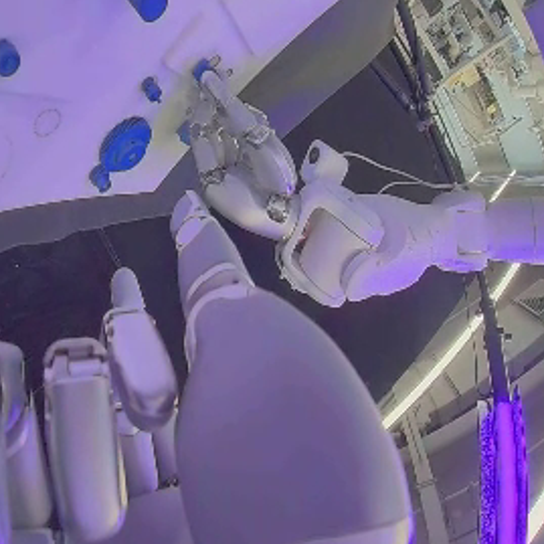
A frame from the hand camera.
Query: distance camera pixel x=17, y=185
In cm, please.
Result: 16.5 centimeters.
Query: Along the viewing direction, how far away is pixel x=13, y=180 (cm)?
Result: 15.8 centimeters.
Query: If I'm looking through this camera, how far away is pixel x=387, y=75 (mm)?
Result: 695 millimeters.
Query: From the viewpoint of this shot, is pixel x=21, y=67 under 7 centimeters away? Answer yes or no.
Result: No.
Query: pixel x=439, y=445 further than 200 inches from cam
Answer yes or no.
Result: No.
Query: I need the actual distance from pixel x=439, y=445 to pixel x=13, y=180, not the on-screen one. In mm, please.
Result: 3317 millimeters.
